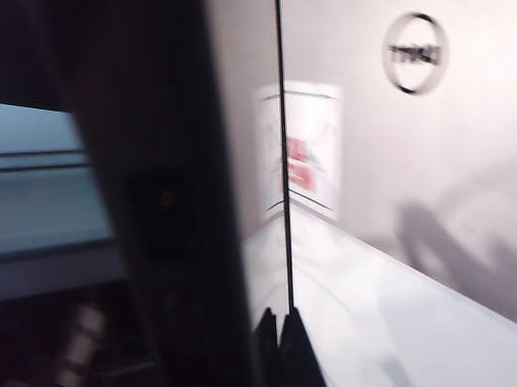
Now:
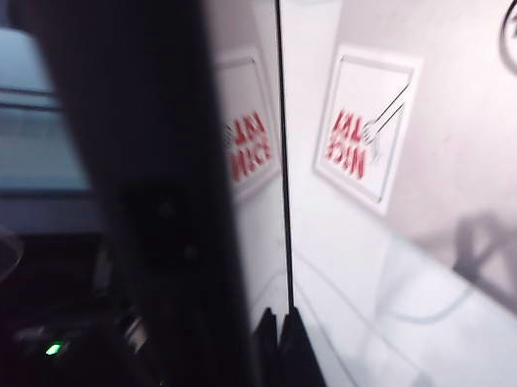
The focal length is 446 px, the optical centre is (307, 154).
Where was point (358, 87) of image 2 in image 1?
[296, 116]
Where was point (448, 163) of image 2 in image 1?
[372, 169]
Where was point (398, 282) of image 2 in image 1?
[361, 275]
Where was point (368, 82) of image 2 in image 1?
[303, 111]
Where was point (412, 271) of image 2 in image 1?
[369, 263]
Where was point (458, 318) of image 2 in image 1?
[408, 295]
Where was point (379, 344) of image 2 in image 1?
[357, 332]
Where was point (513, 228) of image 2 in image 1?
[424, 213]
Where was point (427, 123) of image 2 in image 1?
[351, 138]
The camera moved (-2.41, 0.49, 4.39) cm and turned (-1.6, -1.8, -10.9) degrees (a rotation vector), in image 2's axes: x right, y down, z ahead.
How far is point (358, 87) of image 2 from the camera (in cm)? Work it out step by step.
Match in image 1: (296, 116)
Lens distortion: small
Corrected for the turn = (296, 116) rotated by (1.6, 1.8, 10.9) degrees = (319, 103)
Parallax in x = 319 - 358 = -39 px
Pixels from centre = 319 - 307 = 12 px
Depth = (focal length · move right - pixels from centre · move ahead) / parallax = (446 · (-2.41) - 12 · 4.39) / (-39) = (-1074.86 - 52.68) / (-39) = -1127.54 / (-39) = 28.9 cm
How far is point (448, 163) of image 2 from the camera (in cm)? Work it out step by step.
Match in image 1: (372, 169)
Lens distortion: small
Corrected for the turn = (372, 169) rotated by (1.6, 1.8, 10.9) degrees = (383, 170)
Parallax in x = 383 - 448 = -65 px
Pixels from centre = 383 - 307 = 76 px
Depth = (focal length · move right - pixels from centre · move ahead) / parallax = (446 · (-2.41) - 76 · 4.39) / (-65) = (-1074.86 - 333.64) / (-65) = -1408.5 / (-65) = 21.7 cm
